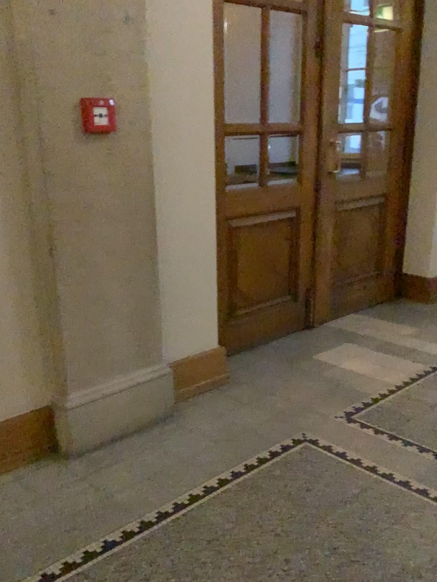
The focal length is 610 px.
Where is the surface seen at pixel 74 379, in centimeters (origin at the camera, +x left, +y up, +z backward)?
(65, -40, -278)

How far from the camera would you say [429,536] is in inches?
86.7

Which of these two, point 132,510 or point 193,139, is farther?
point 193,139

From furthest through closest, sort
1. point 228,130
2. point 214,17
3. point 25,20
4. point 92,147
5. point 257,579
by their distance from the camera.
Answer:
point 228,130
point 214,17
point 92,147
point 25,20
point 257,579

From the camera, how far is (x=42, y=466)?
2708 mm

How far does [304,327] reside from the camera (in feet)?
14.7

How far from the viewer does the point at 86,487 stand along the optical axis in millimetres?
2549

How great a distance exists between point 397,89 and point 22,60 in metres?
3.26

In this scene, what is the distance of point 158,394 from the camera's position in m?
3.11

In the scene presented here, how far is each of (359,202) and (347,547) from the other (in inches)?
121

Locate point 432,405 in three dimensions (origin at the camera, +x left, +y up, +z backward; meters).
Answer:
(-1.15, -0.62, -3.25)

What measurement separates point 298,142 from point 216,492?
2.47 meters

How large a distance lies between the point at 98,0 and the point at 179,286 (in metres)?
1.40

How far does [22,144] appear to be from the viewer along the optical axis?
251cm

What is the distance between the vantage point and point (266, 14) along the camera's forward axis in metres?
3.68

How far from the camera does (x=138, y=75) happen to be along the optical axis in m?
2.71

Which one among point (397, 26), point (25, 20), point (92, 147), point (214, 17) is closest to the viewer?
point (25, 20)

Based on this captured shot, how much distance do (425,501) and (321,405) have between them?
92 centimetres

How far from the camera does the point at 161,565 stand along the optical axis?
2075 millimetres

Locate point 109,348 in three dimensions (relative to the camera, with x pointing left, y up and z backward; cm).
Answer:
(51, -27, -288)

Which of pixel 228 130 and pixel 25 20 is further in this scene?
pixel 228 130

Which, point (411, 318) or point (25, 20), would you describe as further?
point (411, 318)

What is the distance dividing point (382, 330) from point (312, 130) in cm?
149
